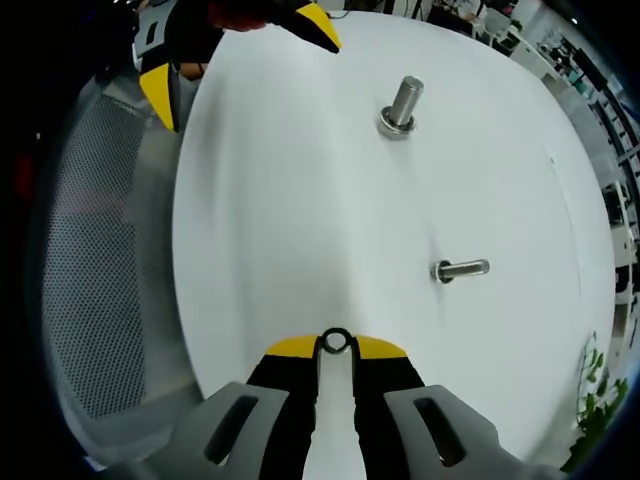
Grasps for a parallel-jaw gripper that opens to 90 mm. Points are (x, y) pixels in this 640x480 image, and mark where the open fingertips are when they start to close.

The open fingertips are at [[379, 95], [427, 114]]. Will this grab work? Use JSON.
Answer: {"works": true}

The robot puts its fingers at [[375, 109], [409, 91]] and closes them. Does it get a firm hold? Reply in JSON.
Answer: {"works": true}

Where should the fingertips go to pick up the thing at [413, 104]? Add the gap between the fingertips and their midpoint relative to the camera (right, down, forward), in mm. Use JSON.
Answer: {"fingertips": [[371, 105], [430, 108]], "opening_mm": 60, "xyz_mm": [67, -124, 151]}

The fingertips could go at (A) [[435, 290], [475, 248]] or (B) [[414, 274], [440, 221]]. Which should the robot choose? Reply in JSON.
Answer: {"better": "A", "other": "misses"}

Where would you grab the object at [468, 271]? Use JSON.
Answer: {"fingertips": [[445, 297], [469, 244]]}

